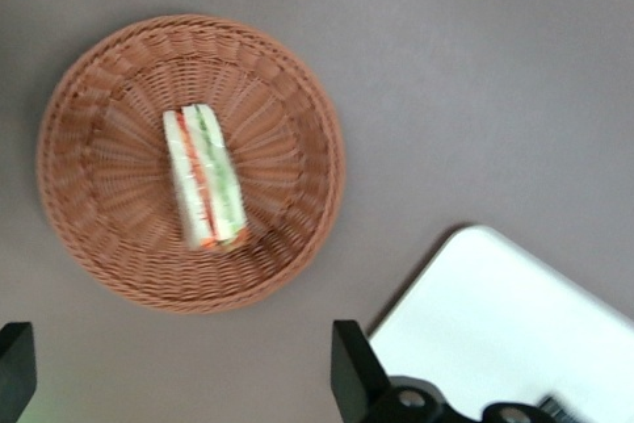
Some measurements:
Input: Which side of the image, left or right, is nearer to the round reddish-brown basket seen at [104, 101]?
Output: Left.
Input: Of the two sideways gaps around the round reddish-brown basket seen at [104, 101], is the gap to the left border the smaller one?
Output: Yes.
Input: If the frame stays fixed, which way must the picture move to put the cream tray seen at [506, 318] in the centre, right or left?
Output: Left.
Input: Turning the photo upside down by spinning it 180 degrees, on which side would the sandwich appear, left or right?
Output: Right.
